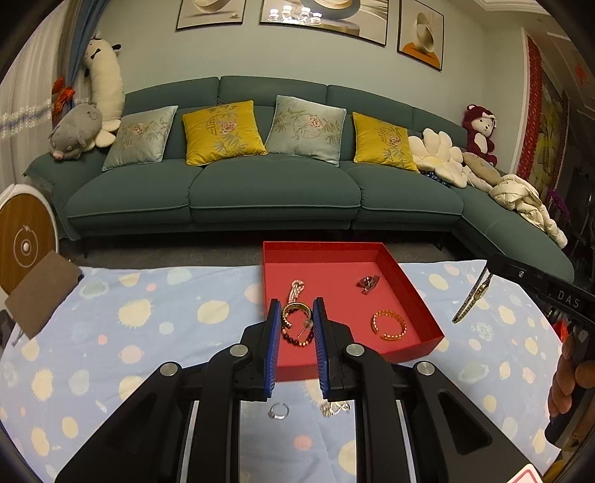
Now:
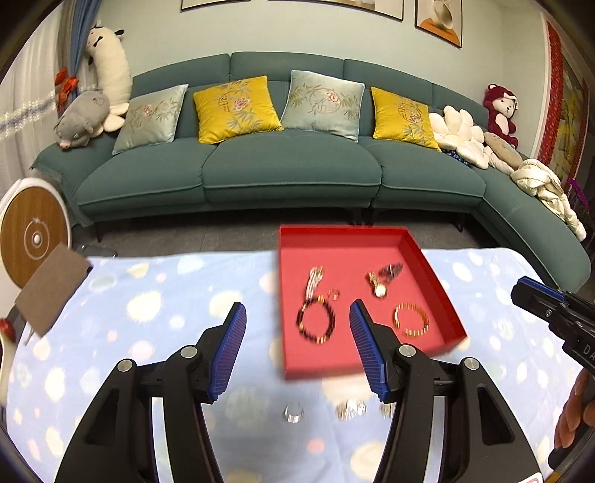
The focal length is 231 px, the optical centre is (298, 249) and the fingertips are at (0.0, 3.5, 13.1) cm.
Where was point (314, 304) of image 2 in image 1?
[295, 312]
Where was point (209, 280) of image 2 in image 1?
[197, 290]
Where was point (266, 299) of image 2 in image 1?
[250, 307]
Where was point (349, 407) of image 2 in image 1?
[333, 405]
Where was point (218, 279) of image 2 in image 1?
[205, 289]
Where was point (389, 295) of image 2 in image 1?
[367, 304]
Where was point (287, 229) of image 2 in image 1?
[270, 244]
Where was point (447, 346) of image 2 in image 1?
[425, 346]
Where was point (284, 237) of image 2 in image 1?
[268, 252]
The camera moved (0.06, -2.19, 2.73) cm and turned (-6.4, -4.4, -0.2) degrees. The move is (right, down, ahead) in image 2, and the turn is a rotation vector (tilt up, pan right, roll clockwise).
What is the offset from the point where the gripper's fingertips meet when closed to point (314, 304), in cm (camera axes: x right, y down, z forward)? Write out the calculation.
In image 1: (295, 312)
Lens distortion: small
With the camera's turn undone = (295, 312) rotated by (6.4, 4.4, 0.2) degrees = (312, 285)
Disparity in y = 285 - 304 = -19 px
Pixels from centre = 285 - 249 = 36 px
Depth = (focal length * move down - pixels from centre * move ahead) / disparity = (231 * (-2.19) - 36 * 2.73) / (-19) = (-505.89 - 98.28) / (-19) = -604.17 / (-19) = 31.8 cm
Right of the camera: about 2.1 cm
Down from the camera: about 7.7 cm
From the fingertips = (right, down, depth) - fingertips = (2.1, 7.7, 31.8) - (0.0, 3.5, 13.1) = (2.1, 4.2, 18.7) cm
Between the fingers? no
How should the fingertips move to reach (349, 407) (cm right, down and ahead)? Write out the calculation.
In image 1: (333, 405)
Lens distortion: too large to triangulate
Depth by eye: about 21.3 cm
Right of the camera: about 5.8 cm
Down from the camera: about 18.0 cm
From the fingertips = (right, down, depth) - fingertips = (5.8, 18.0, 21.3) - (0.0, 3.5, 13.1) = (5.8, 14.5, 8.2) cm
Between the fingers? no
